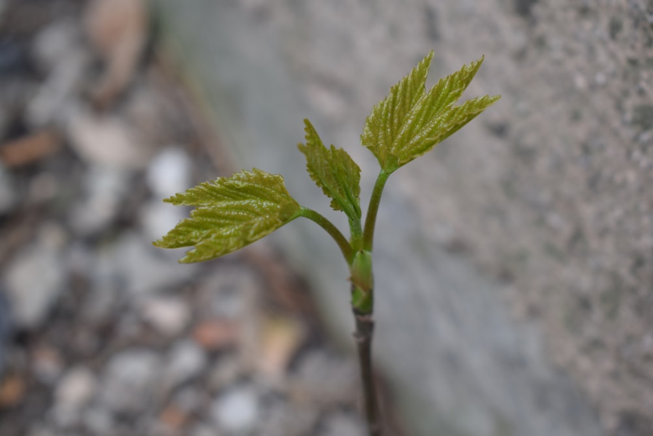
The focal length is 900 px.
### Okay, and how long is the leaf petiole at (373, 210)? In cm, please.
1.9 centimeters

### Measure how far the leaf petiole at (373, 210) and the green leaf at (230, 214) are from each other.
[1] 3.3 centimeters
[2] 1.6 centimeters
[1]

